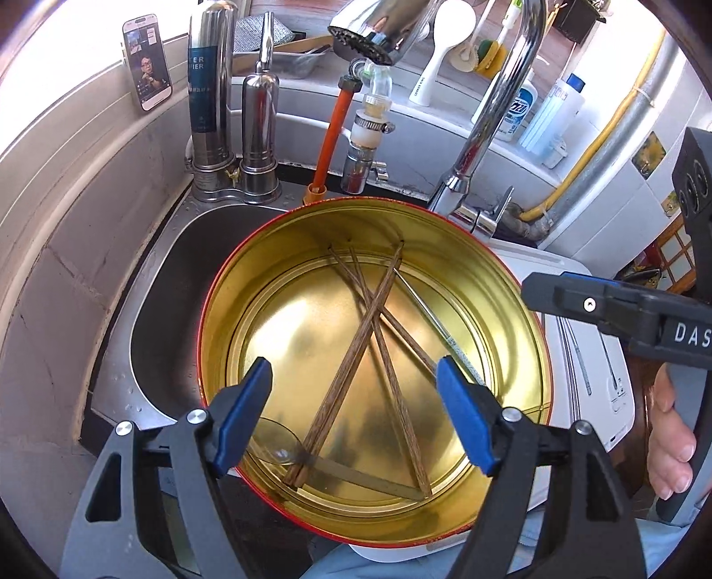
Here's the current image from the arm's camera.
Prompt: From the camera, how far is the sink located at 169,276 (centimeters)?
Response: 27.9cm

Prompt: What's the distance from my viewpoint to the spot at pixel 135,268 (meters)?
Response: 0.280m

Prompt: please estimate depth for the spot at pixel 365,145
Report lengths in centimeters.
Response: 21.2cm

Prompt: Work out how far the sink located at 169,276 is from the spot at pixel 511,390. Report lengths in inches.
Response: 15.7in

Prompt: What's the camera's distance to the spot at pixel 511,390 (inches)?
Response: 8.7in

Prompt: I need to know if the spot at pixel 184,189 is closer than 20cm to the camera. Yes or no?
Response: No

